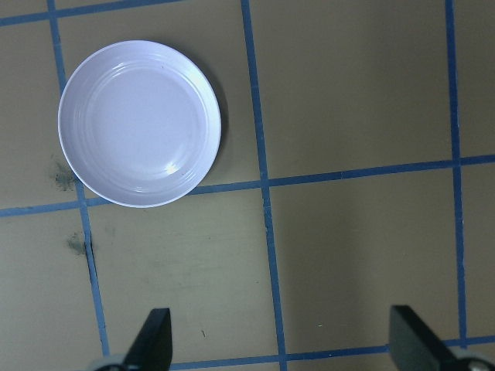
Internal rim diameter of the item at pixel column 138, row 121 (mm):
190
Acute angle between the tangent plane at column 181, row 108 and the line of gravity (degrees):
88
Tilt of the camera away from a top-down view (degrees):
7
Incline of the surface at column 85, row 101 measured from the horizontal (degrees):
31
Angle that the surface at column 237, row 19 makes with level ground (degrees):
0
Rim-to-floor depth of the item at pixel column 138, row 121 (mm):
23
